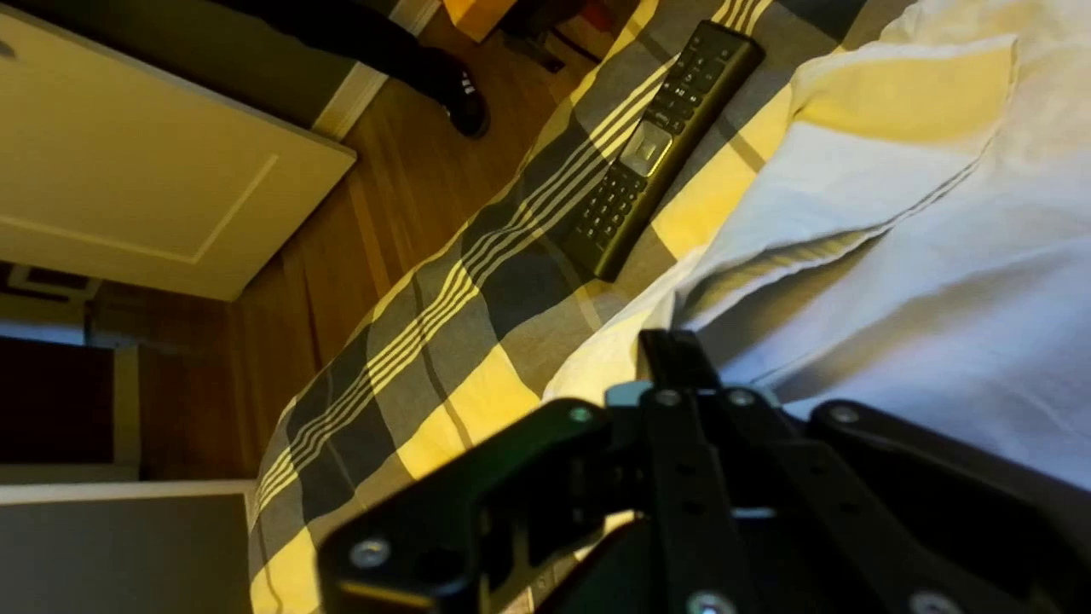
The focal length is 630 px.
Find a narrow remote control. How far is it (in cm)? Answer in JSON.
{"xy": [721, 56], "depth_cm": 41.2}
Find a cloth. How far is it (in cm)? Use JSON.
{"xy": [441, 372], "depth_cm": 53.8}
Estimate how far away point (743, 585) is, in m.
0.072
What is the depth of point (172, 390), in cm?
298.0
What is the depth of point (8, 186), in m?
1.792
